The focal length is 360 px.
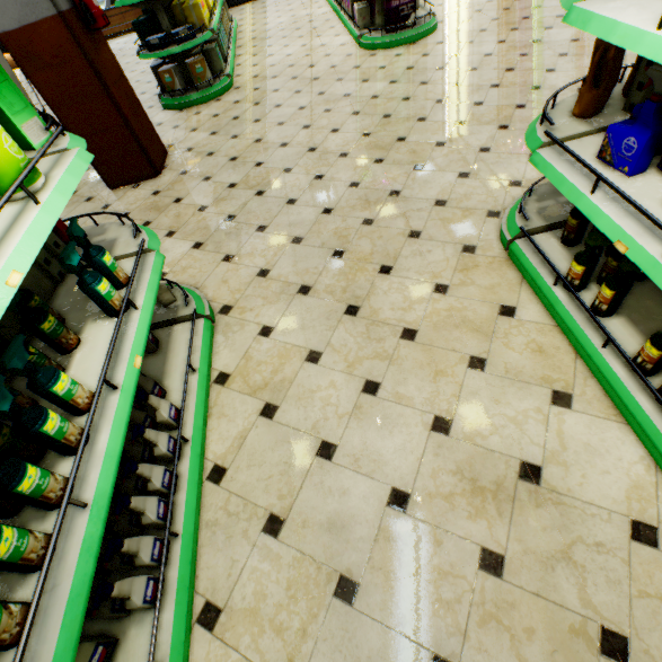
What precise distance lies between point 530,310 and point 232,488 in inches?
79.9

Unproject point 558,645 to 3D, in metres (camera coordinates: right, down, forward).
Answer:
(0.84, 1.16, 1.32)

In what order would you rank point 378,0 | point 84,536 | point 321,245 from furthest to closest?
point 378,0
point 321,245
point 84,536

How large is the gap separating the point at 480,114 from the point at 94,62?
155 inches

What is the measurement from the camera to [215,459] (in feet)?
6.66

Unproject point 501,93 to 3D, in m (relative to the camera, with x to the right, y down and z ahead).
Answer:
(1.88, -2.63, 4.04)

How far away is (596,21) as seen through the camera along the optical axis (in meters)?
1.40

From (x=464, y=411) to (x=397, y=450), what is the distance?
1.37 ft

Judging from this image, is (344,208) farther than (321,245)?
Yes

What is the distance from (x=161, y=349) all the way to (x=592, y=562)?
8.35 ft

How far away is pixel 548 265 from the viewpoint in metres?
2.23

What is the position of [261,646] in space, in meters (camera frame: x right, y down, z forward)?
(-0.29, 1.32, 1.48)

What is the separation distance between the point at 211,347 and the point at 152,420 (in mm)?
661

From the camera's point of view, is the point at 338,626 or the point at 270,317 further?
the point at 270,317

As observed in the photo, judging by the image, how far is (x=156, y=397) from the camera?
1899 millimetres

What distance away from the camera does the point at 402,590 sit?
1.51 meters

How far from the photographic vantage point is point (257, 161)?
13.7 feet

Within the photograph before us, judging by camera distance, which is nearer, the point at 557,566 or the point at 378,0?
the point at 557,566

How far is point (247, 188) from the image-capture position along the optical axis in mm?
3853

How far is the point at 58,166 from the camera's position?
1.54 metres

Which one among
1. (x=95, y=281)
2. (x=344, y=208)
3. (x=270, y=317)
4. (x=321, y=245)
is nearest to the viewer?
(x=95, y=281)

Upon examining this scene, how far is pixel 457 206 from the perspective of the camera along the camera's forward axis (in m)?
2.98

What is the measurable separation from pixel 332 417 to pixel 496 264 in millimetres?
1562
